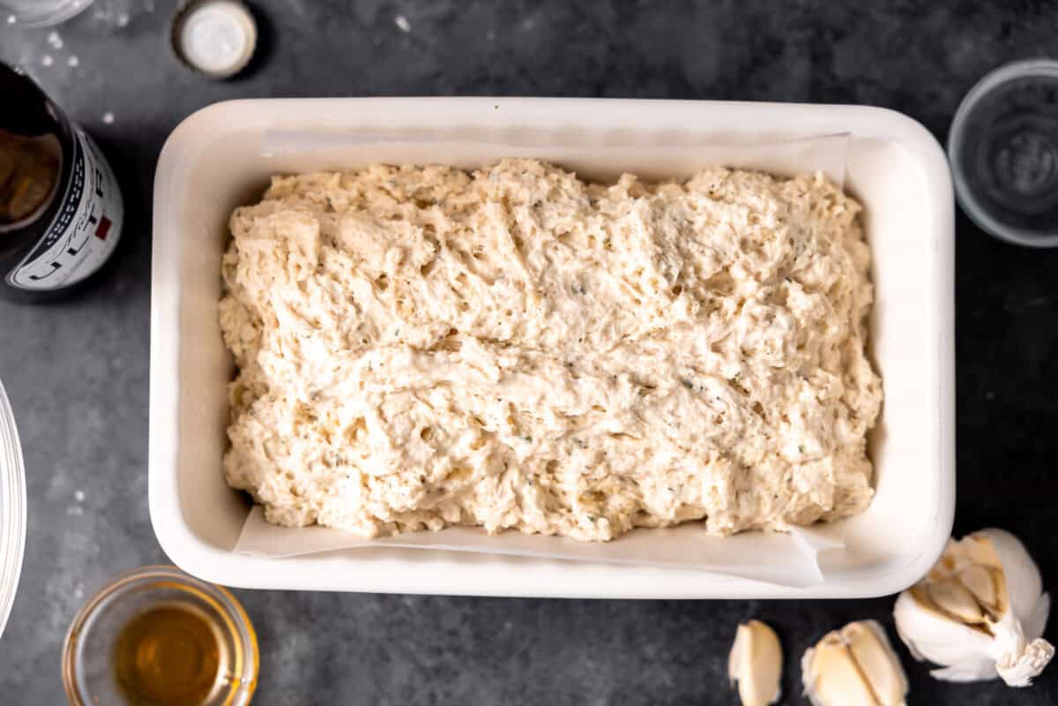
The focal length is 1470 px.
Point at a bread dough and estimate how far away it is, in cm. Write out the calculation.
Position in the image: (548, 349)
Opposite edges: (226, 339), (866, 360)
Span in the image = sqrt((866 - 226)^2 + (360 - 339)^2) = 640 px
True span: about 20.9 cm
Depth = focal length * true span / span in the image = 1470 * 20.9 / 640 = 48.0 cm
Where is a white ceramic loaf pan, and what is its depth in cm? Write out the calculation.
Position in the image: (588, 148)
Opposite edges: (157, 313), (950, 333)
Span in the image = sqrt((950 - 157)^2 + (333 - 313)^2) = 793 px
True span: about 25.9 cm
Depth = focal length * true span / span in the image = 1470 * 25.9 / 793 = 48.0 cm
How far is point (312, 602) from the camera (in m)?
0.538
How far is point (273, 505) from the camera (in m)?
0.494
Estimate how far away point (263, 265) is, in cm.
48.1
